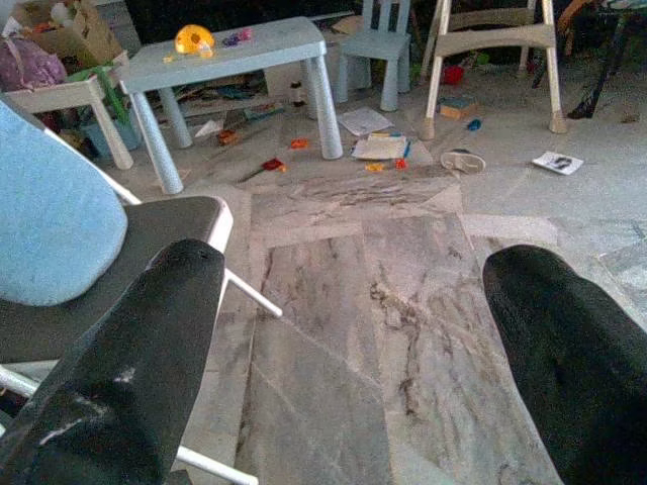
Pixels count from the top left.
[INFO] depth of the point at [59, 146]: 70.6 cm
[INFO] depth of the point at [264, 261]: 129.8 cm
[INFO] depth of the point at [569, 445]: 6.9 cm
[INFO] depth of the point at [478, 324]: 101.9 cm
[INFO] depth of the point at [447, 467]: 78.8 cm
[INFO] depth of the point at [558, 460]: 7.4 cm
